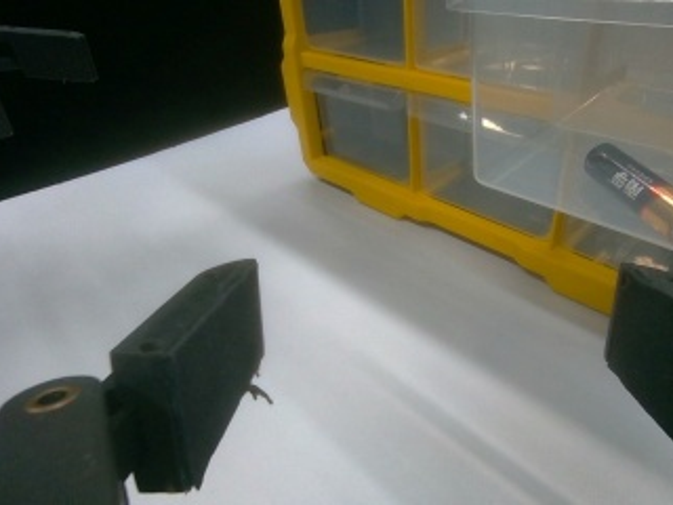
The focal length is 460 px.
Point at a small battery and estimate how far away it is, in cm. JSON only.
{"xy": [667, 209], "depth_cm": 13.5}
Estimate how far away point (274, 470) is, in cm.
21.1
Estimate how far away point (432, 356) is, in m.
0.260
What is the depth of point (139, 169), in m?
0.491
